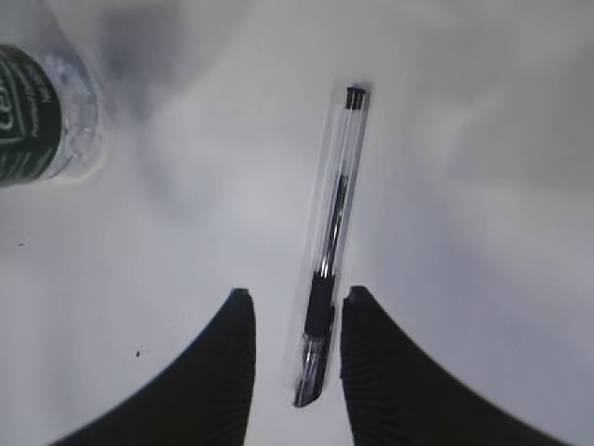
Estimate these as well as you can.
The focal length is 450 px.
Query: How far forward, along the gripper's axis, is the pen at (330, 252) from the tips of the jaws? Answer in cm. No need to be exact.
Result: Roughly 8cm
Query: Work out how far left or right the pen at (330, 252) is from the claw. Answer in cm. No need to be exact.
Result: Right 2cm
